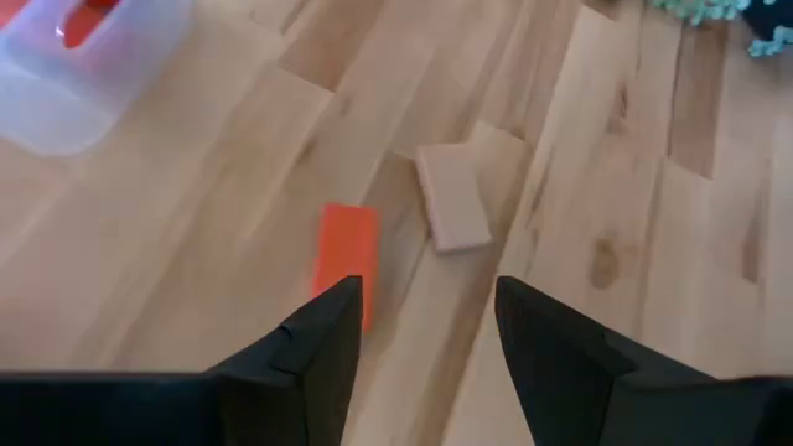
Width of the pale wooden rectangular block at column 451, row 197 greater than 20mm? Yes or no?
yes

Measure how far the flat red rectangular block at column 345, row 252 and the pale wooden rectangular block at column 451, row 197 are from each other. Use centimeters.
About 6.8cm apart.

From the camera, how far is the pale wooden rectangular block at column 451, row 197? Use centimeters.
Estimated at 22.5cm.

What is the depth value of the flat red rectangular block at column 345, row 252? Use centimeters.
Around 20.0cm.

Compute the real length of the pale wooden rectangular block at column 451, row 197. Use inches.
Looks like 2.5in.

